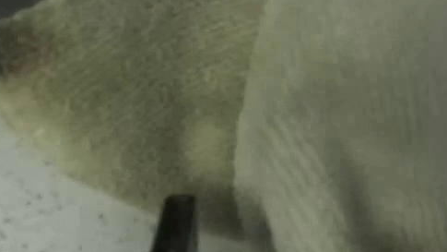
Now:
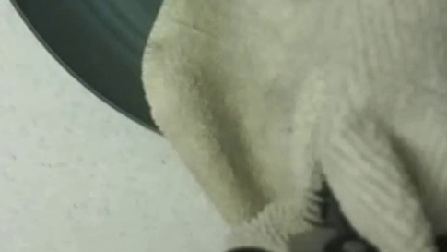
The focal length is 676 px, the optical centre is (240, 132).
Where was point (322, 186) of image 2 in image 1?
moved
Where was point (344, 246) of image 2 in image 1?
on the gripper
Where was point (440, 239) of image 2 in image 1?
on the gripper
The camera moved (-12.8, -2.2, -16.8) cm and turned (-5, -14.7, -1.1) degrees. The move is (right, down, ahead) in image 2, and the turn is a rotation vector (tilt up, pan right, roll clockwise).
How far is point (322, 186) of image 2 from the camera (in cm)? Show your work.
Same point in image 1: it moved, so can't triangulate
Depth ≈ 15.5 cm
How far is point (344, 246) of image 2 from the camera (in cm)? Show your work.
Same point in image 1: it moves with the camera, so can't triangulate
Depth ≈ 12.9 cm
